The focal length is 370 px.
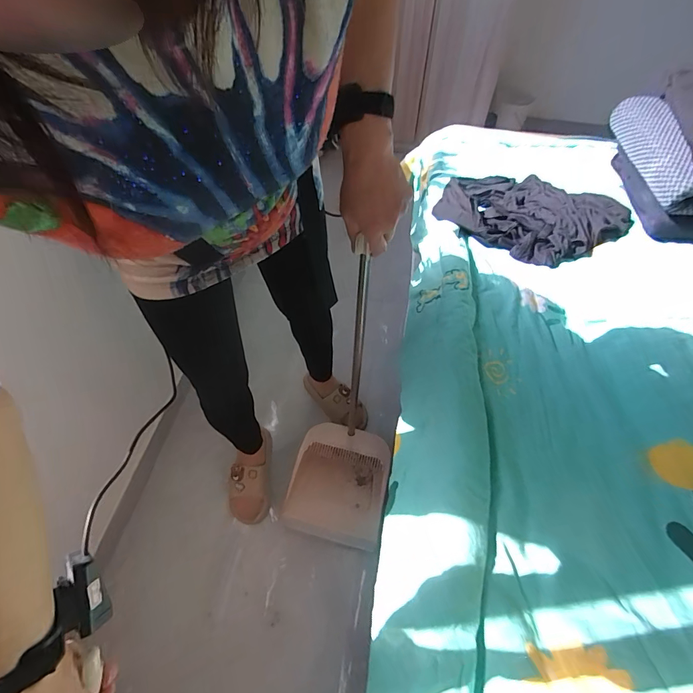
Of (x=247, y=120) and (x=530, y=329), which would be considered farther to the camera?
(x=530, y=329)

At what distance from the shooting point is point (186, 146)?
0.238 m

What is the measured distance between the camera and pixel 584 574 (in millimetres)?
497

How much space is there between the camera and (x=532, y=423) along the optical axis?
24.79 inches

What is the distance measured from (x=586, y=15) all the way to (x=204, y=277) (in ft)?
5.096

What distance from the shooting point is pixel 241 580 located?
1.206 meters

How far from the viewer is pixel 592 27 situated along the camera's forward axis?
3.919ft

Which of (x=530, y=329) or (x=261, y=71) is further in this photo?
(x=530, y=329)

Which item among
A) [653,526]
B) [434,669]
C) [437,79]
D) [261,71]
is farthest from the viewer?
[437,79]

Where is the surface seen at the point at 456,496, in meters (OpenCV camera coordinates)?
(0.152, 0.207, 0.521)

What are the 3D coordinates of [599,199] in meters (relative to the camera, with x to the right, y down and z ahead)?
(0.620, -0.360, 0.923)

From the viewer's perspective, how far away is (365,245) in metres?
0.525

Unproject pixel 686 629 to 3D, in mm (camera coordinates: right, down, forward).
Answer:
(401, 334, 449)

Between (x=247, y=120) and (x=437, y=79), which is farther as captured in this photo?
(x=437, y=79)

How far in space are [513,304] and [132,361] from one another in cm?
86.9

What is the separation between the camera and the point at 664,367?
2.152 feet

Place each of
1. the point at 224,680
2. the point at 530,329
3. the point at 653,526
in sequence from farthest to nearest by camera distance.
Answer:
the point at 224,680 → the point at 530,329 → the point at 653,526

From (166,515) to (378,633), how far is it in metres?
0.930

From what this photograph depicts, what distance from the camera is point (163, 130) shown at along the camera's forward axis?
0.221m

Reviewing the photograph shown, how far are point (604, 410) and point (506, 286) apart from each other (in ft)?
0.981

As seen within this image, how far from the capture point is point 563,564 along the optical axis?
50.4 cm

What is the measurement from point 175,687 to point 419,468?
3.303 feet

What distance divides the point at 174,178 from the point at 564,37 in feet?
5.475
